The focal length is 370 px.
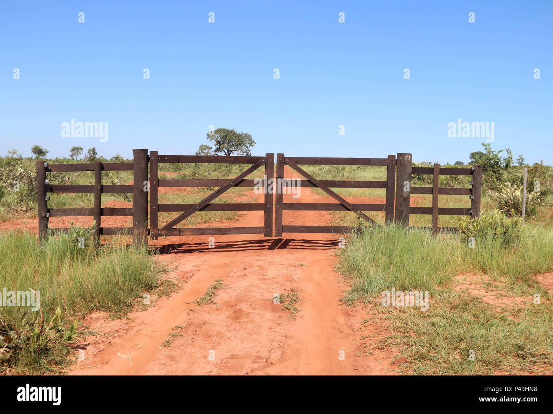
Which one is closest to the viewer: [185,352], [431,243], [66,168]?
[185,352]

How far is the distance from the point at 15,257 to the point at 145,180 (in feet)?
10.1

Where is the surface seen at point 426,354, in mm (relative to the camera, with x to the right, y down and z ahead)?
(1588, 1568, 3864)

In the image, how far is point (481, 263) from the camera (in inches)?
269

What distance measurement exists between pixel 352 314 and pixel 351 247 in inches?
101

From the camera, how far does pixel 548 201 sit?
16.5 m

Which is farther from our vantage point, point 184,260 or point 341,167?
point 341,167

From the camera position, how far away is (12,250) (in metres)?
6.15

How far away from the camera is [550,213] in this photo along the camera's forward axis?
48.7 ft

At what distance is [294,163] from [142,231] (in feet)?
13.0

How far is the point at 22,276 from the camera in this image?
16.3ft

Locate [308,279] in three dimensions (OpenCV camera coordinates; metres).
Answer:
(0.59, 1.35, 6.83)

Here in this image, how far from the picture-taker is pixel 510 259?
6789 mm

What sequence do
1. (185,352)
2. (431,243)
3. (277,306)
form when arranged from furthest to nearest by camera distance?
(431,243) > (277,306) > (185,352)

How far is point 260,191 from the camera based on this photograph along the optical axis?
74.3ft

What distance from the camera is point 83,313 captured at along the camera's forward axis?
498 cm

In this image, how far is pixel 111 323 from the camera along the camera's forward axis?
191 inches

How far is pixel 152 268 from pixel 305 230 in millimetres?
4118

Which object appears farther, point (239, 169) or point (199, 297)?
point (239, 169)

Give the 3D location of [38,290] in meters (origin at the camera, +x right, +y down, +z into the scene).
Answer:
(-3.01, 1.06, 4.63)

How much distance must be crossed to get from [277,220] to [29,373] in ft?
20.9

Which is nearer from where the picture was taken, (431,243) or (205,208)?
(431,243)
